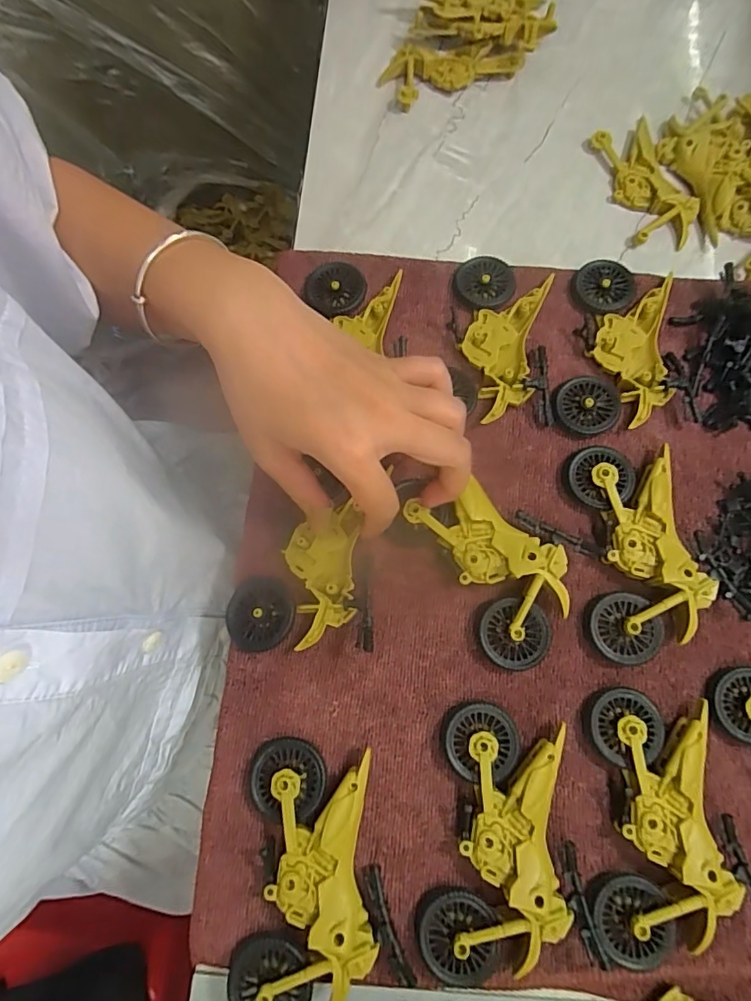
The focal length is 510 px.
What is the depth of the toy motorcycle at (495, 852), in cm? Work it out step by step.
Endpoints: (483, 731), (492, 953)
Actual size ~ 10.6 cm
Apparent size = sqrt((492 - 483)**2 + (953 - 731)**2) = 222 px
Depth = focal length * actual size / apparent size = 510 * 10.6 / 222 = 24.4 cm
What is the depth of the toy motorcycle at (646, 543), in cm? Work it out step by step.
Endpoints: (646, 469), (693, 637)
Actual size ~ 9.4 cm
Apparent size = sqrt((693 - 646)**2 + (637 - 469)**2) = 174 px
Depth = focal length * actual size / apparent size = 510 * 9.4 / 174 = 27.6 cm
